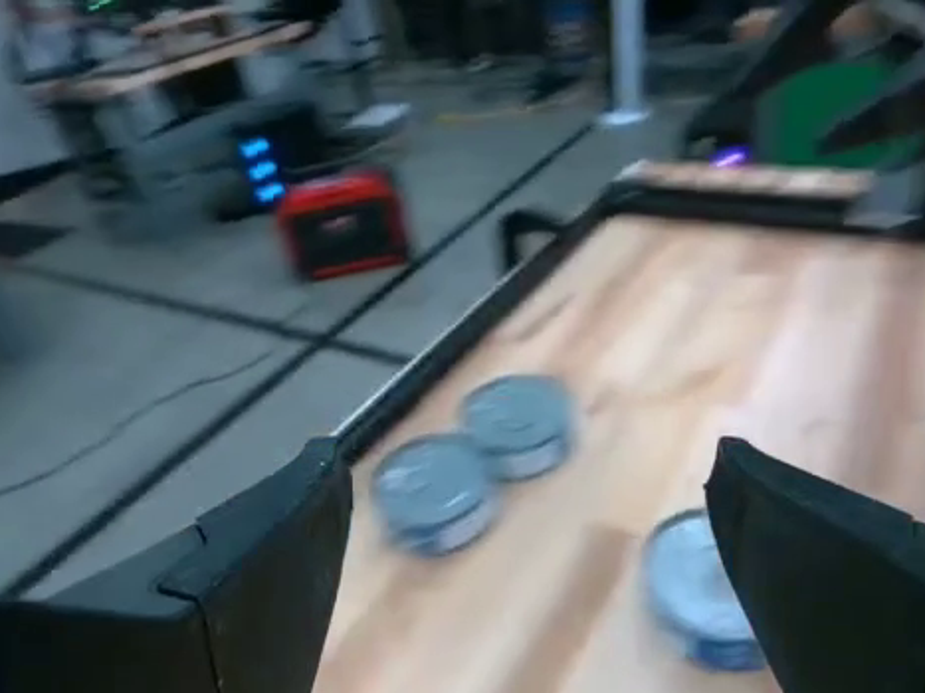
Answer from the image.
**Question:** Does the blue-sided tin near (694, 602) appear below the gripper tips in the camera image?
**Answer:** Yes.

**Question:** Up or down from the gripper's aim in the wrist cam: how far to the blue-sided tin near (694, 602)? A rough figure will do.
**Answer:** Shift 7 inches down to line up.

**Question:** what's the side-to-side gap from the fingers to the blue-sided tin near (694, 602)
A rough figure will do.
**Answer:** 4 inches right or so.

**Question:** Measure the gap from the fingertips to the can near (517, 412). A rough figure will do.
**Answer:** The gap is 15 inches.

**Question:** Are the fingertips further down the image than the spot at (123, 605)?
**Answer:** No.

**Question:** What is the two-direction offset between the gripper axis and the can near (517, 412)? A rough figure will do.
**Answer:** Shift 1 inch right and 6 inches down.

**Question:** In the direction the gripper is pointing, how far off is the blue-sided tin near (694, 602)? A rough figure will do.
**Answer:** 7 inches from the fingertips.

